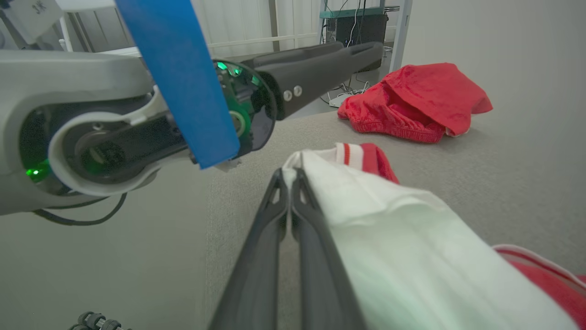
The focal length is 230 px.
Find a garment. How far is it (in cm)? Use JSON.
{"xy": [420, 106], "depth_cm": 31.3}
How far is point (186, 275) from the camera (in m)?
0.20
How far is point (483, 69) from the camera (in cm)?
60.9
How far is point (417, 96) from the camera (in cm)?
32.0
